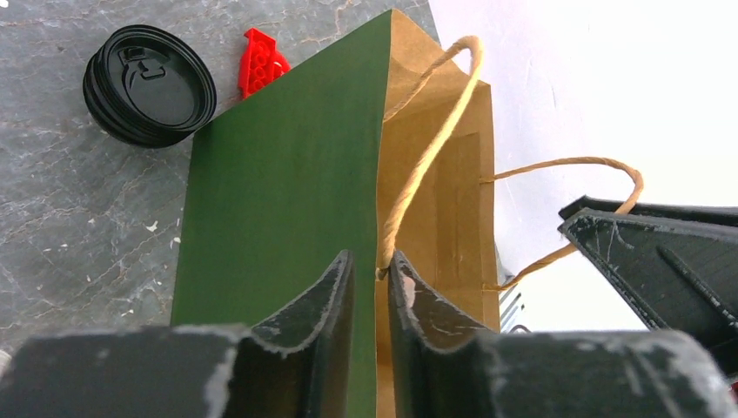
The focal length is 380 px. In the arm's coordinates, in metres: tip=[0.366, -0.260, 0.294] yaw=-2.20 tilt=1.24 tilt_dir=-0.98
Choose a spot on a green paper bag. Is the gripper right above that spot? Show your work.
Green paper bag: pixel (300, 167)
Where the gripper would land: (162, 278)
Gap right in the picture ≈ 0.014 m
Gap up in the picture ≈ 0.059 m
Picture right, in the arm's axes = (cos(yaw), sin(yaw)) = (cos(-2.20), sin(-2.20)) = (-0.589, -0.808)
Picture up, in the arm's axes = (-sin(yaw), cos(yaw)) = (0.808, -0.589)
Move = gap right × picture right + gap up × picture up = 0.014 × (-0.589, -0.808) + 0.059 × (0.808, -0.589) = (0.039, -0.046) m
Target = tip + move = (0.366, -0.260) + (0.039, -0.046) = (0.405, -0.306) m
Distance to move = √(0.039² + (-0.046)²) = 0.060 m
Lined up (within 0.02 m)? 0.060 ≥ 0.02, so no
